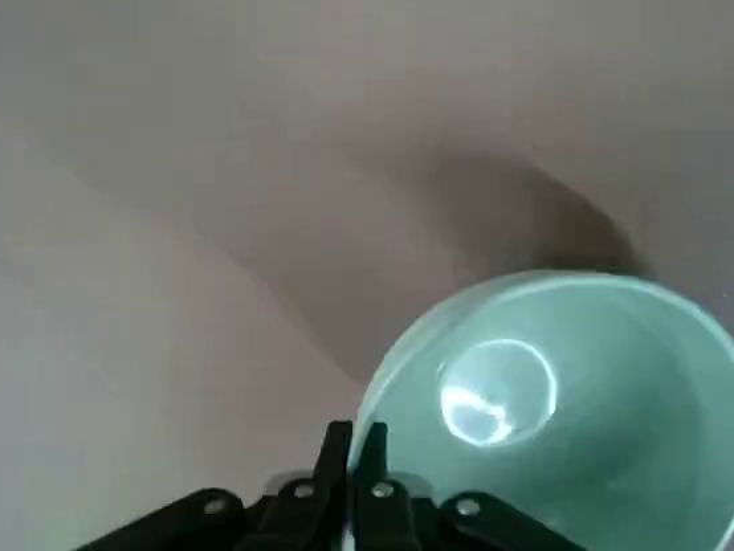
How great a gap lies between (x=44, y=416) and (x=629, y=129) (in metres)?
0.32

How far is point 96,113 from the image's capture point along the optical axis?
0.657 feet

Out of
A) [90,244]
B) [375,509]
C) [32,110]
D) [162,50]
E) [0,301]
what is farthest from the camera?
[0,301]

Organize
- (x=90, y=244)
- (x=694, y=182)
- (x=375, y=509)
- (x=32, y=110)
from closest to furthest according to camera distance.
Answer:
1. (x=375, y=509)
2. (x=694, y=182)
3. (x=32, y=110)
4. (x=90, y=244)

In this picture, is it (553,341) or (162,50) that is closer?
(553,341)

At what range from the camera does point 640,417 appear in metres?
0.15

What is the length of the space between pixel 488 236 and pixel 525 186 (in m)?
0.02

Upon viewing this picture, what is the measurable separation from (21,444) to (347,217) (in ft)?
0.87

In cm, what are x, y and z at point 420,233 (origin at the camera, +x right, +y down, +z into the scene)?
(1.9, -1.5, 18.3)

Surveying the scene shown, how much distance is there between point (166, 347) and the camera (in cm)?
24.4

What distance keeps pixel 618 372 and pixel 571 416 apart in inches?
0.91

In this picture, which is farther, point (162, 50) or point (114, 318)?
point (114, 318)

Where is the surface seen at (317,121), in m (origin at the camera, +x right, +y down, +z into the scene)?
(-0.017, -0.053, 0.177)

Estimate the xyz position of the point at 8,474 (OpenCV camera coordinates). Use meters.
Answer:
(-0.228, 0.127, 0.332)

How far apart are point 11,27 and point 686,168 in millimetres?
239

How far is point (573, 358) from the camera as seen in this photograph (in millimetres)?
162

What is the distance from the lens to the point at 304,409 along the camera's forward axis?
0.23 m

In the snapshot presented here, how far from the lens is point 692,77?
0.14m

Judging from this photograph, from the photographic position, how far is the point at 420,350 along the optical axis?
134 millimetres

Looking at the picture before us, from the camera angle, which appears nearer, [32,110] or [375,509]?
[375,509]

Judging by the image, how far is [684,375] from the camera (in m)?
0.14

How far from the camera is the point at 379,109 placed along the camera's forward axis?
0.17 metres

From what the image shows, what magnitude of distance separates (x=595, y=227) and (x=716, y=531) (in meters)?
0.09
